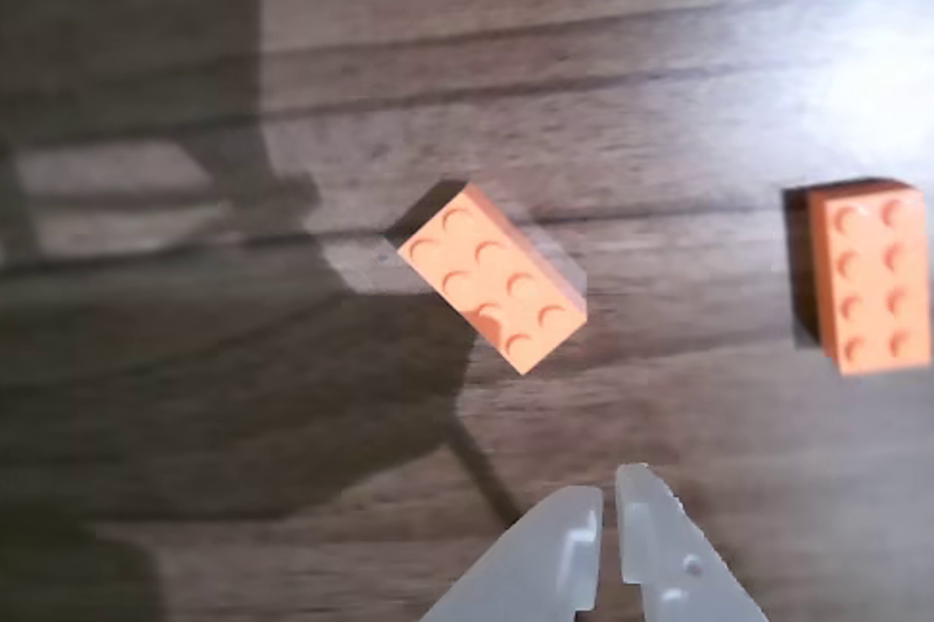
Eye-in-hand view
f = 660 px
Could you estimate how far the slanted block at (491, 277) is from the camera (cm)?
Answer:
I'd estimate 11.5 centimeters.
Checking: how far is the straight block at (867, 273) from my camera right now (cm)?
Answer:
Depth: 11.3 centimeters.
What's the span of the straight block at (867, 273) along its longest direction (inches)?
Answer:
Around 1.3 inches, longest side.
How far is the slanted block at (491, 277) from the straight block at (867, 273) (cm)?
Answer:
My estimate is 6.4 centimeters.
